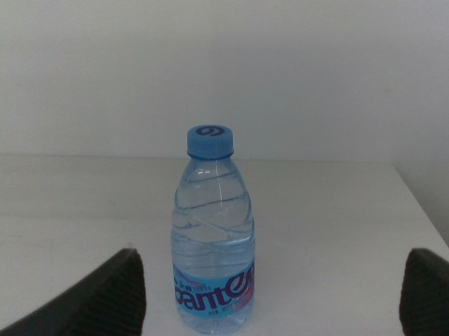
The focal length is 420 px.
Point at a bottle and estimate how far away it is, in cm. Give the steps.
Pixel: (212, 241)
Edge pixels: (172, 229), (253, 229)
Apparent size = 253 - 172 = 81 px
Real size: about 6.3 cm
Distance = focal length * real size / apparent size = 420 * 6.3 / 81 = 32.7 cm
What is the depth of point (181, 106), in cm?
63.0
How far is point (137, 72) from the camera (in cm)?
60.7
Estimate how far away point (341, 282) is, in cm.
41.9
